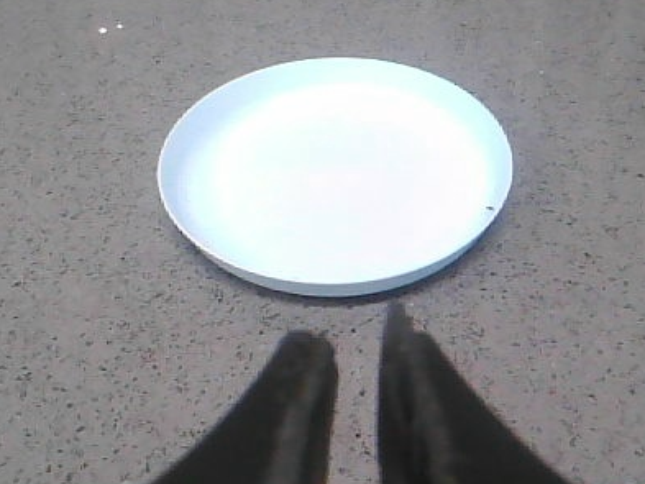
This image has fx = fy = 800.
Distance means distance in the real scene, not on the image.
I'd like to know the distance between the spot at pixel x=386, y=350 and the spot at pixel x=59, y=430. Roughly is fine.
0.25 m.

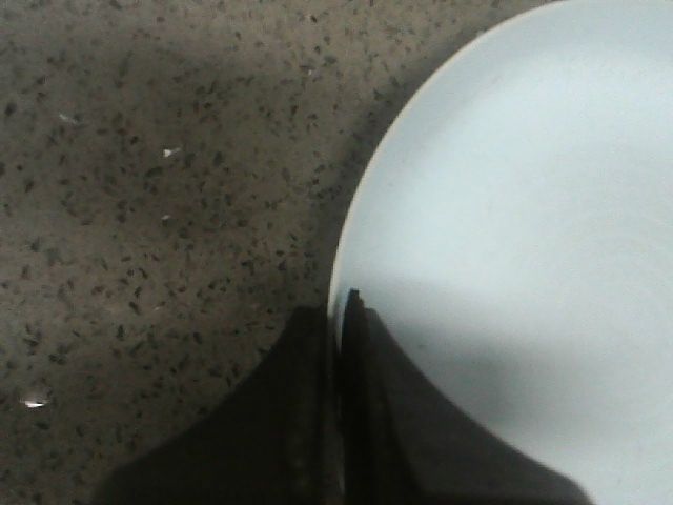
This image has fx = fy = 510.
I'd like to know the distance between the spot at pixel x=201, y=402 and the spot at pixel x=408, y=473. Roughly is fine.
0.08 m.

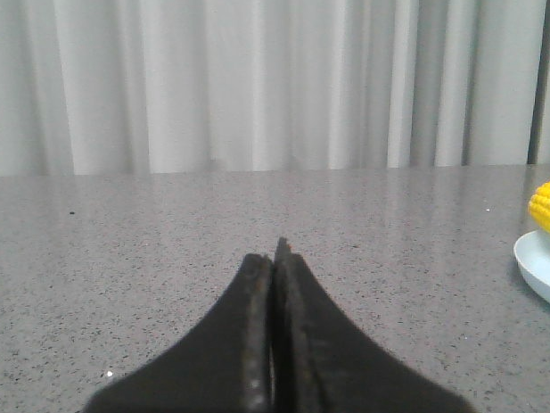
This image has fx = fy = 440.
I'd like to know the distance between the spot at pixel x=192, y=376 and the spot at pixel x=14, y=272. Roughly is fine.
0.40 m.

